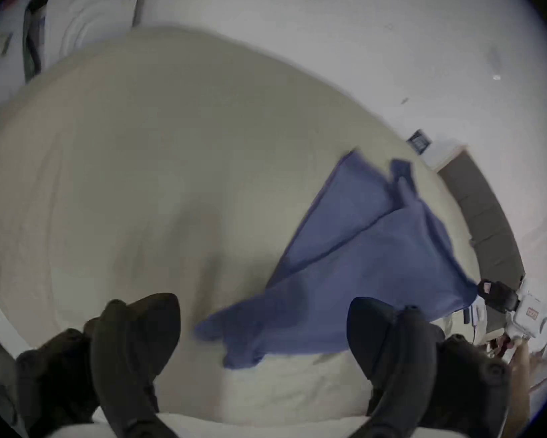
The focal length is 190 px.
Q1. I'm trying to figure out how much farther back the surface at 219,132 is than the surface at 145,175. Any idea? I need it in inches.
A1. 2.9

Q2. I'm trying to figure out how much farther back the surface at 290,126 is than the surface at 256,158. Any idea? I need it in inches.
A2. 3.3

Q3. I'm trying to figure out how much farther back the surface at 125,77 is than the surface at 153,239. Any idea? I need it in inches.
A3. 2.8

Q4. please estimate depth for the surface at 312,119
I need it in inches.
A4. 16.1

